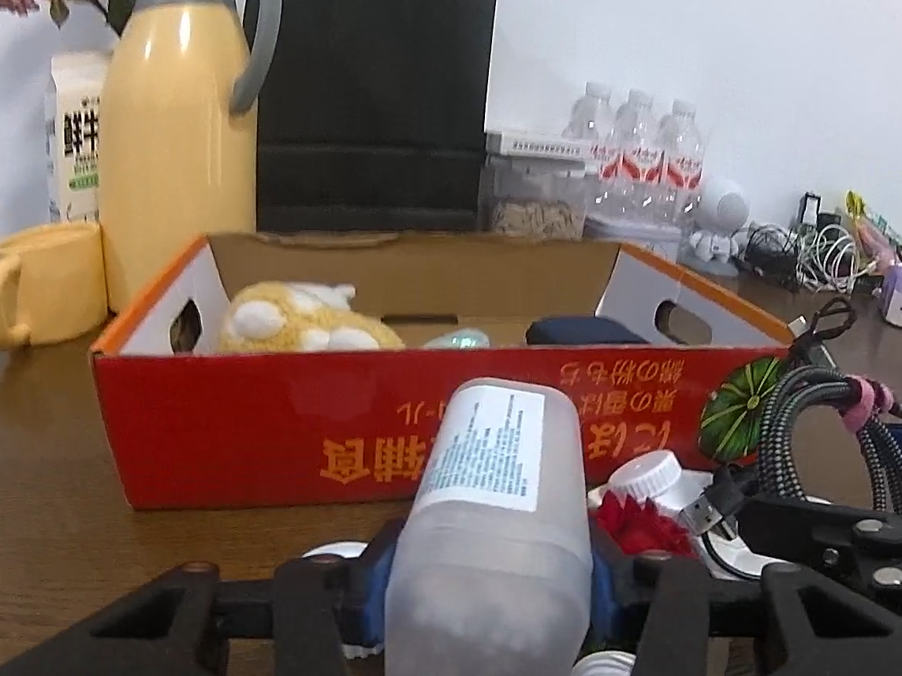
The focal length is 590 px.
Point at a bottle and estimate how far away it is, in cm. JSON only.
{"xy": [490, 583], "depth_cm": 10.5}
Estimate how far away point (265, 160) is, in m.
0.52
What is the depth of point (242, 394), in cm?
19.8
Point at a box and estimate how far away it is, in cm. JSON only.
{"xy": [205, 426], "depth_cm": 20.0}
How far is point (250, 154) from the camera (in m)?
0.42
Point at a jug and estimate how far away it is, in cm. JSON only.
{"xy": [183, 75], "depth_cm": 34.4}
